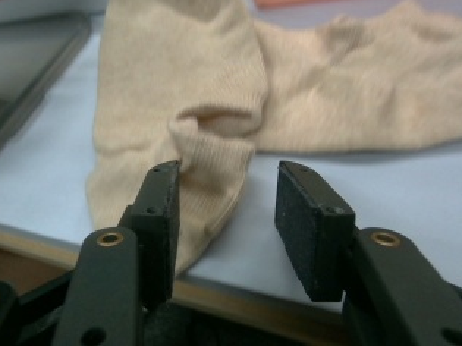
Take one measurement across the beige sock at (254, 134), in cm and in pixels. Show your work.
Real span ≈ 13.6 cm
Edges: (94, 127), (432, 143)
Span in the image = √((432 - 94)² + (143 - 127)²) = 338 px
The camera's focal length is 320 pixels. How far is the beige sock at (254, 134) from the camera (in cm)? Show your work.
Distance = focal length · real span / span in the image = 320 · 13.6 / 338 = 12.9 cm
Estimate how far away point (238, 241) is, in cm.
11.0
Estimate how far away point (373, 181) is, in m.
0.11
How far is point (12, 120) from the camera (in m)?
0.20
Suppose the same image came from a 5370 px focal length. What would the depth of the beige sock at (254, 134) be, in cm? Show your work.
Distance = focal length · real span / span in the image = 5370 · 13.6 / 338 = 216.1 cm
